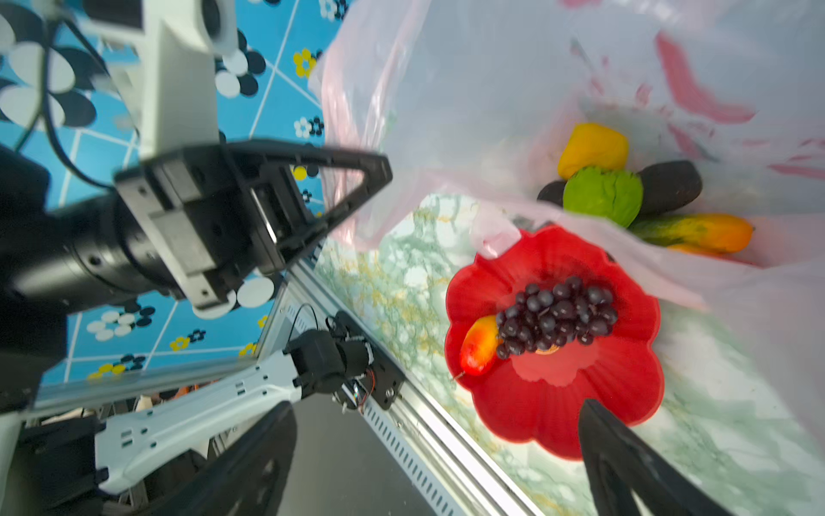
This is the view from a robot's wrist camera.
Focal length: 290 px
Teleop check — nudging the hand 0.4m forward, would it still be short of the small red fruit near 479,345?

No

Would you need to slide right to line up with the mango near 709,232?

Yes

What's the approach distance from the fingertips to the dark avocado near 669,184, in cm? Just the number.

22.7

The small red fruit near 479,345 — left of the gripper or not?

No

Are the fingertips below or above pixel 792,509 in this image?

Above

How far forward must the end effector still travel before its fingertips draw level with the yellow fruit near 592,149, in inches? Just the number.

10.8

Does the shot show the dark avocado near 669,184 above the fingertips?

Yes

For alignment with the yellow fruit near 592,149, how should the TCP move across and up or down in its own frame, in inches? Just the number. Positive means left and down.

[-7.0, -1.6]

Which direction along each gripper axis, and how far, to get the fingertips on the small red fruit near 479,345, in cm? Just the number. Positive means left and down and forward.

[-6.4, 18.3, 22.6]

